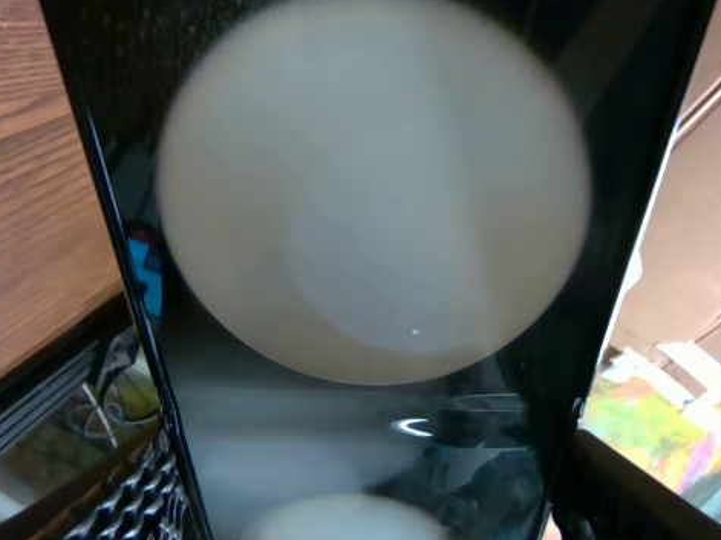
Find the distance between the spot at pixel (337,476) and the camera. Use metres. 0.091 m
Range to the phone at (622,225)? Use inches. 2.6 in
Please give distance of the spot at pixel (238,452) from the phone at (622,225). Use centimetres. 7.2 cm
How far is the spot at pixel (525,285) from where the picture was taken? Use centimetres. 7.1 cm
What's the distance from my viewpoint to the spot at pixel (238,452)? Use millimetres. 88 mm
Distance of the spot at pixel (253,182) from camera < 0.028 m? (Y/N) N
